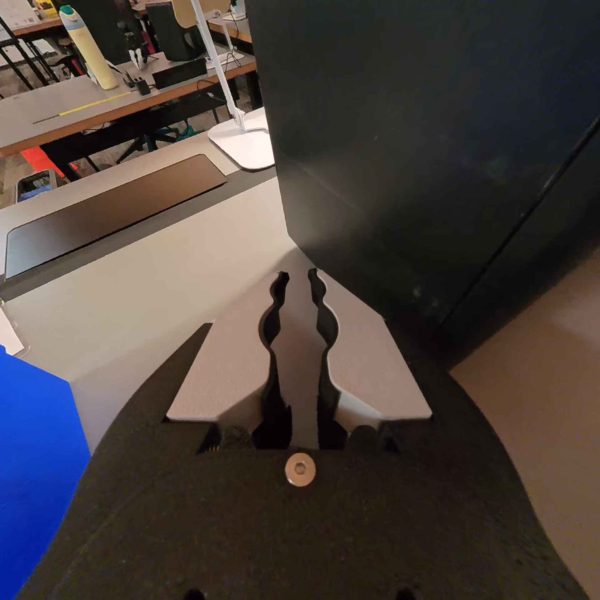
Q1. What's the range from the camera to the surface at (496, 210)? A rough figure will do.
A1. 0.07 m

Q2. I need the actual distance from the surface at (372, 253) to the surface at (496, 210), not the on-screen one. A rough figure will do.
A2. 0.06 m

Q3. How much larger is the depth of the surface at (234, 59) than that of the surface at (30, 301)? A rough figure will do.
A3. 1.05 m

Q4. From the camera, how far is the surface at (51, 42)? A rough figure will do.
A4. 2.40 m

Q5. Tell me how far into the scene the surface at (372, 253) sits, measured from the camera. A rough figure will do.
A5. 0.13 m

Q6. Depth check: which is nearer the camera, the surface at (145, 152) or the surface at (61, 295)?
A6. the surface at (61, 295)

Q7. Please estimate how far the surface at (30, 301) lies from the surface at (234, 59). A rough figure will do.
A7. 1.62 m

